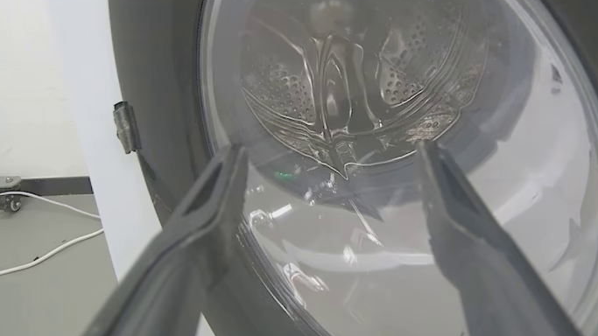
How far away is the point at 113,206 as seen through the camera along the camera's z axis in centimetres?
48.5

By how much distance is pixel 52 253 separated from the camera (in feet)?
3.230

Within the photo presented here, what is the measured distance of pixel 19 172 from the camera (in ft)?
3.801

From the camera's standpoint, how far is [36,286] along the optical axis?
90.0cm

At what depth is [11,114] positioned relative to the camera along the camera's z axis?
1.072 meters

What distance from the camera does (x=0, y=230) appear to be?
3.505ft

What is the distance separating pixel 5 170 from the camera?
3.793 feet

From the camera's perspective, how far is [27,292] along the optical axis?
2.919 feet

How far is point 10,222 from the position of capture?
1097 mm

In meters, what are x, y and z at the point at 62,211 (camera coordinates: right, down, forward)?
(-0.581, 0.105, 1.130)
